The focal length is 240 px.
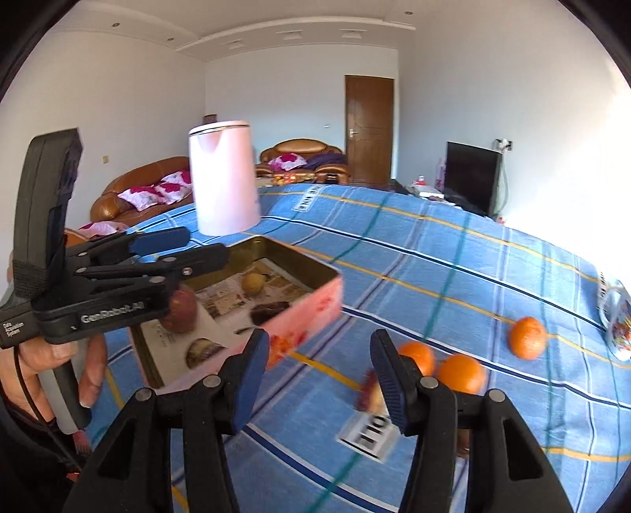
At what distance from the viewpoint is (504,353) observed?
0.185 m

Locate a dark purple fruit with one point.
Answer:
(270, 310)

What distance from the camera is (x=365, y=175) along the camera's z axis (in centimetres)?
417.2

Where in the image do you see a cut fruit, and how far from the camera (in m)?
[201, 351], 0.168 m

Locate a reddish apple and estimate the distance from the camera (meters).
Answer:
(180, 312), 0.209 meters

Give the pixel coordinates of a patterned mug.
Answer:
(617, 324)

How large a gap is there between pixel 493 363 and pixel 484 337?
0.118 feet

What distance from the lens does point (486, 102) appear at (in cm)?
116.7

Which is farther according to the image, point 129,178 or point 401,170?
point 401,170

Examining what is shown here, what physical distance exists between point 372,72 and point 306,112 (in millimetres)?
1429

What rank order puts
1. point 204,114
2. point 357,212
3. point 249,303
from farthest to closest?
point 204,114 → point 357,212 → point 249,303

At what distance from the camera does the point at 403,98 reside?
309.2 cm

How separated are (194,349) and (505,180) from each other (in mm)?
1802

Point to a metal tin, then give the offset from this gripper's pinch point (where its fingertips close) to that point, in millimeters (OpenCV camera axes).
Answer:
[316, 304], offset (-3, -8, 81)

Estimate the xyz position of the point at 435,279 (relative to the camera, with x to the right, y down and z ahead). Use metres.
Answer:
(0.157, 0.011, 0.299)

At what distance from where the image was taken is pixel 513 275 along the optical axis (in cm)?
27.8

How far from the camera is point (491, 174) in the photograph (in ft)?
3.762

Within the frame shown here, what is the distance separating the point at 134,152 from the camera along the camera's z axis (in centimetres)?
216.5

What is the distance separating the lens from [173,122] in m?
2.740

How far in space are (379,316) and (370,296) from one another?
0.111ft

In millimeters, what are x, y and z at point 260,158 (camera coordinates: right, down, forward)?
(-996, -1949, 3765)

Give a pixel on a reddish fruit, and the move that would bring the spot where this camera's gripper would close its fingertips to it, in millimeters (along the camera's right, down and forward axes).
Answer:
[373,395], offset (34, 43, 10)

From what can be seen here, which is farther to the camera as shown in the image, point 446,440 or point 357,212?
point 357,212
